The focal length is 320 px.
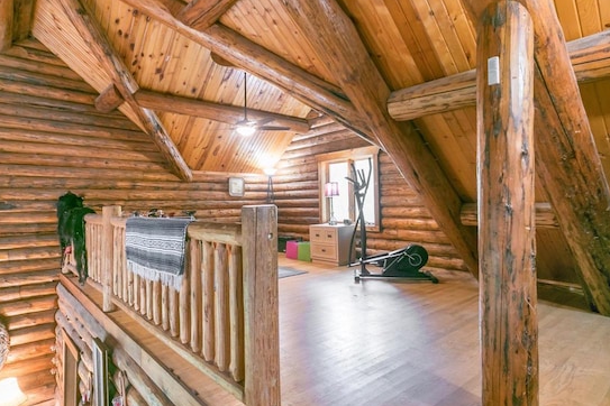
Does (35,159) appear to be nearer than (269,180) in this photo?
Yes

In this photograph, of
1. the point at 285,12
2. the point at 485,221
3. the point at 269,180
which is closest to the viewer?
the point at 485,221

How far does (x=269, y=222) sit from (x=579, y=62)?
229cm

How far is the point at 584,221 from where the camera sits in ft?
9.49

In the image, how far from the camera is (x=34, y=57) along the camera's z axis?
4.96m

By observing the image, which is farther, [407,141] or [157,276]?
[407,141]

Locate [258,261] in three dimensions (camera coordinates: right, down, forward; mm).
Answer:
(-222, 277, 1525)

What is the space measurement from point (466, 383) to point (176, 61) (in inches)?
200

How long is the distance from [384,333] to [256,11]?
126 inches

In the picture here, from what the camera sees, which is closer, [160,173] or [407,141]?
[407,141]

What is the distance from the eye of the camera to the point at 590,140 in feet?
8.08

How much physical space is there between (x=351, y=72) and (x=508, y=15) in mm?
1265

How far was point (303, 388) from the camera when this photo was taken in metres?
2.06

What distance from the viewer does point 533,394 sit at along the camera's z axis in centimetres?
171

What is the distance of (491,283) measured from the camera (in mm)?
1727

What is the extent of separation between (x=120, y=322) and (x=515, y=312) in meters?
3.14

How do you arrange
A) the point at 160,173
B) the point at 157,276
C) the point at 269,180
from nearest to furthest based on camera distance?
the point at 157,276
the point at 160,173
the point at 269,180

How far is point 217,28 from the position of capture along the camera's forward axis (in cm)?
336

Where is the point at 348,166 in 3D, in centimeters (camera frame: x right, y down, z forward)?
(84, -73, 641)

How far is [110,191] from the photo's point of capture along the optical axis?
18.5ft

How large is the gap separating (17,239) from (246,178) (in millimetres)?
4375

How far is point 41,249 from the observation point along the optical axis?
496 cm

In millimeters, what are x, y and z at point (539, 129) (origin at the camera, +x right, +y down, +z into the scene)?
(1697, -539, 2437)
